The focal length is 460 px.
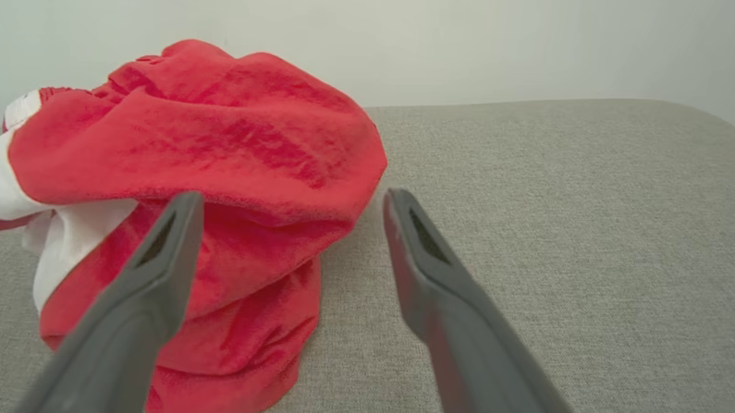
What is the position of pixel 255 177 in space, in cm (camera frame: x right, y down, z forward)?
(-4.6, -1.2, 18.1)

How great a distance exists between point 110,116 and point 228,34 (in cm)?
49.5

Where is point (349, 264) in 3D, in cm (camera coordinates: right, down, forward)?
(-1.1, 3.4, 27.0)

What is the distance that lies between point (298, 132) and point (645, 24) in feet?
2.032

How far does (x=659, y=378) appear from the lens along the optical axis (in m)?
0.222

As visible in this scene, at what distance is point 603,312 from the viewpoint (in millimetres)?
249

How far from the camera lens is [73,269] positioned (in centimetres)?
16.0

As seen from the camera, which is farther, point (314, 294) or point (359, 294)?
point (359, 294)

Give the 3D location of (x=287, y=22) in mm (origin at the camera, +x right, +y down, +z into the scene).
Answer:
(-109, -253, 601)

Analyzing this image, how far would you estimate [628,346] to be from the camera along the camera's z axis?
9.23 inches

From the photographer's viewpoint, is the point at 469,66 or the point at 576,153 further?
the point at 469,66

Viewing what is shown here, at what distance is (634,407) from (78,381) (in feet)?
0.743

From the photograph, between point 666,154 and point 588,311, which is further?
point 666,154

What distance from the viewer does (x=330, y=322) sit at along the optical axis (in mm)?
239

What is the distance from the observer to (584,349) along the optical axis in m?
0.232

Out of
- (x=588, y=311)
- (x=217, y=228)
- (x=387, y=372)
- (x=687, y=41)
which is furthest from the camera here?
(x=687, y=41)

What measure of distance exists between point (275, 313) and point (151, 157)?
9.1 centimetres

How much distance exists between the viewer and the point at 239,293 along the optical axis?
18.5 cm

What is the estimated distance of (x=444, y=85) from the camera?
0.660 m

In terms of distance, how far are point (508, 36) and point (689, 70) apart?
0.258 m

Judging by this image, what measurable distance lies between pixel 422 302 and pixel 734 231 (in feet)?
1.007

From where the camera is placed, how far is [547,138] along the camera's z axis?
40.4cm

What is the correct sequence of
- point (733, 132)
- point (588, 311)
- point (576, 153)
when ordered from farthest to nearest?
point (733, 132) → point (576, 153) → point (588, 311)
